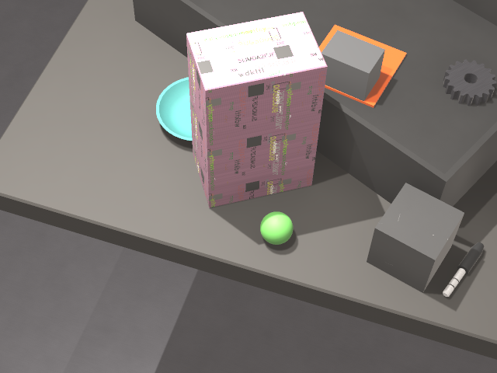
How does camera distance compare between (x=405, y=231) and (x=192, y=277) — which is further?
(x=192, y=277)

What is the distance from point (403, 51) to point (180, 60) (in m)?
0.23

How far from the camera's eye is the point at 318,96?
2.316 ft

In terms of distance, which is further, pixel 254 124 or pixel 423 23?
pixel 423 23

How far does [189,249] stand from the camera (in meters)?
0.77

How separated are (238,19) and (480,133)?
277 mm

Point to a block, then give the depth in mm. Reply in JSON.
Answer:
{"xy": [352, 64], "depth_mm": 834}

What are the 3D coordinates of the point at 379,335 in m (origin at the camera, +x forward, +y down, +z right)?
(1.726, 0.291, 0.256)

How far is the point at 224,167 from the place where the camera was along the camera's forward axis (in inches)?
29.48

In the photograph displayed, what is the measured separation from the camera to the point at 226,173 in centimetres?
75.7

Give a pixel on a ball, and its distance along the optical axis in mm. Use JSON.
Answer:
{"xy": [276, 228], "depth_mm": 750}

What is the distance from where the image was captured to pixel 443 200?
2.474 feet

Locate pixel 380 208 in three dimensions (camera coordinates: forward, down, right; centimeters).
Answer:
(79.6, 2.0, 11.9)

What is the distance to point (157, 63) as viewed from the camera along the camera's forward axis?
893mm

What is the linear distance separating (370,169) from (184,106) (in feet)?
0.63

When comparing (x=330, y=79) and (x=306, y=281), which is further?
(x=330, y=79)

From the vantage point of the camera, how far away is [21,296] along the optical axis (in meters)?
1.76

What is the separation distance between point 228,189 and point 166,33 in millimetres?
209

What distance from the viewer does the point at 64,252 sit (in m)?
1.82
